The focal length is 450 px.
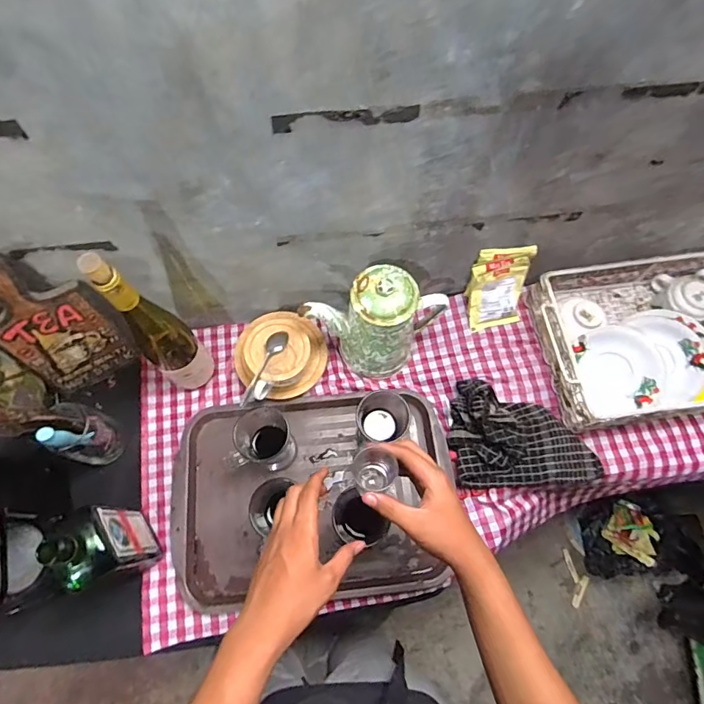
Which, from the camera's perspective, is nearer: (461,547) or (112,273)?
(461,547)

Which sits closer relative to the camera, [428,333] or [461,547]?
[461,547]

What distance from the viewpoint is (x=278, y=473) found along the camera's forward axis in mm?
727

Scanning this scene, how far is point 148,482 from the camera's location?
723 mm

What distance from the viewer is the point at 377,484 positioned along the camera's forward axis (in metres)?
0.504

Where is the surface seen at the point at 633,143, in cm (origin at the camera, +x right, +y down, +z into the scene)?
(33.4, -24.7, 53.0)

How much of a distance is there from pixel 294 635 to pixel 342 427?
0.396m

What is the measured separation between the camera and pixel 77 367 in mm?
732

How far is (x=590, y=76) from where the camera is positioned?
436mm

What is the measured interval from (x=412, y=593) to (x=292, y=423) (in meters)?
0.320

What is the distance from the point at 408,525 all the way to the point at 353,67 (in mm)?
423

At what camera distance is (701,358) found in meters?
0.683

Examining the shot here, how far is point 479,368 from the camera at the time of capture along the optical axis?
770 millimetres

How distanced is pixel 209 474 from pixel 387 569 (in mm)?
318

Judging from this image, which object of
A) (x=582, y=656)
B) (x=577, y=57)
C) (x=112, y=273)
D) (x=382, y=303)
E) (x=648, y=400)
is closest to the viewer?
(x=577, y=57)

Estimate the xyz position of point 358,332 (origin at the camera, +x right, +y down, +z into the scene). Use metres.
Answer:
(0.011, -0.030, 0.679)

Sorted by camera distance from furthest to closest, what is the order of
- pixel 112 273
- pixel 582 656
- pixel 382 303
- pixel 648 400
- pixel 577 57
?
pixel 582 656 → pixel 648 400 → pixel 382 303 → pixel 112 273 → pixel 577 57

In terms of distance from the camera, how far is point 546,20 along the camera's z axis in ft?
1.241

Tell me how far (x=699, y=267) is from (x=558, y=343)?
0.401 metres

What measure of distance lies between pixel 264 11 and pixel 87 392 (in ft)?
2.206

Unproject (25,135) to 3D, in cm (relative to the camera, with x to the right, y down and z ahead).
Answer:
(-30.1, -20.0, 41.3)

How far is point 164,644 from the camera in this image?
2.096ft

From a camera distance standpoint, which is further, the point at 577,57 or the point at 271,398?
the point at 271,398
